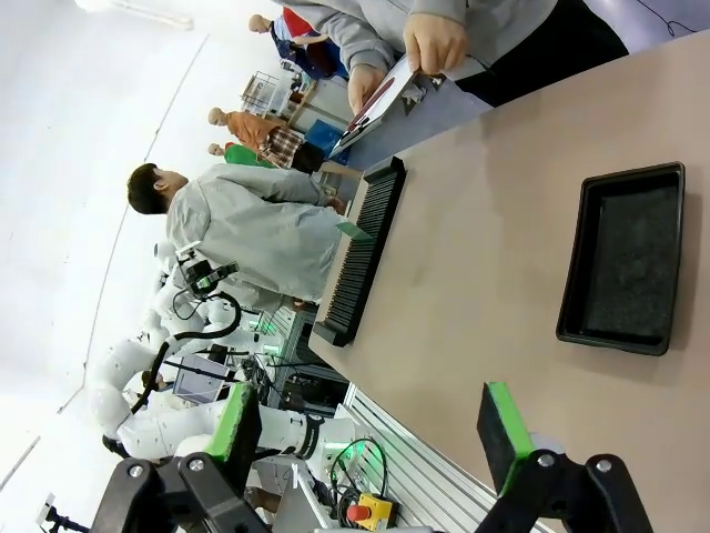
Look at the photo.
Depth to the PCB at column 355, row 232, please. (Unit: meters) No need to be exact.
1.0m.
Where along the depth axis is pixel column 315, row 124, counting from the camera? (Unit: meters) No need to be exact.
4.3m.
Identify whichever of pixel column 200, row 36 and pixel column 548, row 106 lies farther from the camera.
Pixel column 200, row 36.
